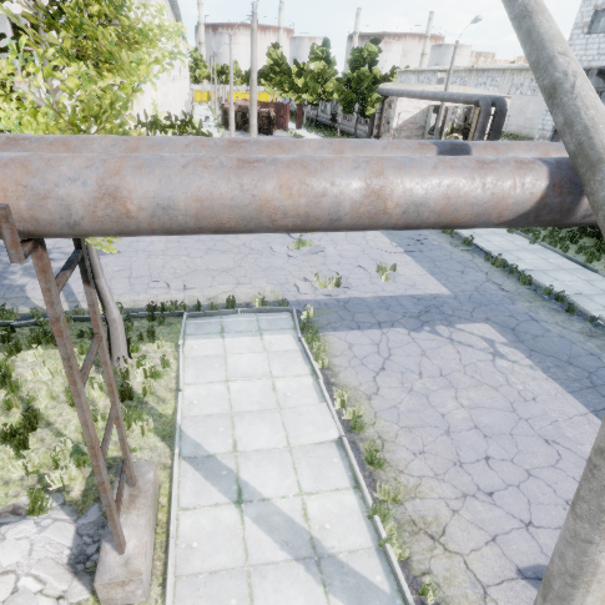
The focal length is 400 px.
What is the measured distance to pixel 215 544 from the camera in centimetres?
564

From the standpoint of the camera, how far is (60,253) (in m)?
14.2

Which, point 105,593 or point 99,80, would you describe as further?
point 99,80

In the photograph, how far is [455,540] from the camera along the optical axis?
6.10 meters

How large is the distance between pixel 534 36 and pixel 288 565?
6629mm

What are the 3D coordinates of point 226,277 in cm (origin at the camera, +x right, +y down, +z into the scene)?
(-263, -84, 1343)

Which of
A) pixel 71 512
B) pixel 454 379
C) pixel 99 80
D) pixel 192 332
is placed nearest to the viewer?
pixel 99 80

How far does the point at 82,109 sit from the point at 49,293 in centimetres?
343

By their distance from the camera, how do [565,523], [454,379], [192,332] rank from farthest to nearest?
[192,332] > [454,379] > [565,523]

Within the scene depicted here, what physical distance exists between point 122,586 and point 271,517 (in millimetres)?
2264

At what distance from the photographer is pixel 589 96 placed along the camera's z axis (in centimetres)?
334

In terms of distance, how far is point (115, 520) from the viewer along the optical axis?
449 cm

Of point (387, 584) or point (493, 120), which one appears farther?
point (493, 120)

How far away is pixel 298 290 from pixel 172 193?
33.4 ft

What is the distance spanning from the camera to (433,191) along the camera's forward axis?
3.14 meters

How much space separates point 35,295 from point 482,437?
40.7 ft

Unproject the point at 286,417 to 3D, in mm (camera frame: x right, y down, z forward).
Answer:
(-352, 2318, 7964)

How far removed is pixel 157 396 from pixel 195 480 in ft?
7.67

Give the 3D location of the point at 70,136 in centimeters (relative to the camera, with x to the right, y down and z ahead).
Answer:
(-204, -145, 338)

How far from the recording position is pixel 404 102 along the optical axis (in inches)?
1656

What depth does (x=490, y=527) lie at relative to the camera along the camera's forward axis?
6.36m

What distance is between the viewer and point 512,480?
23.5 ft

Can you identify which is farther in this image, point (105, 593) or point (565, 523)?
point (105, 593)
